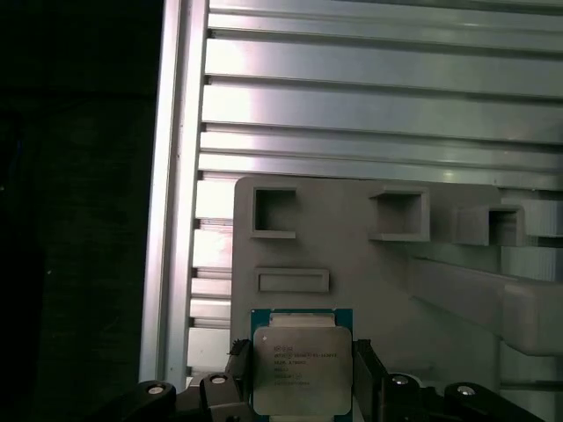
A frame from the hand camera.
Query: Kindly provide the distance between the cpu at (303, 370) and the grey tray at (352, 255). No need to be exact.
Result: 14 centimeters
Query: Checking: how far is the cpu at (303, 370) from my camera right now? No need to be exact.
Result: 15 centimeters
Query: What's the distance from my viewpoint to pixel (403, 26)? No need to be exact.
Result: 29 centimeters
Query: If I drew a straight line from pixel (325, 99) to pixel (471, 57), how long would it be? No need to be exact.
Result: 13 centimeters
Query: In this picture, how far from the camera is pixel (179, 208)? No need to be exact.
Result: 28 centimeters
Query: From where this photo was taken, how far away is the grey tray at (352, 255)? No need to be exact.
Result: 28 centimeters
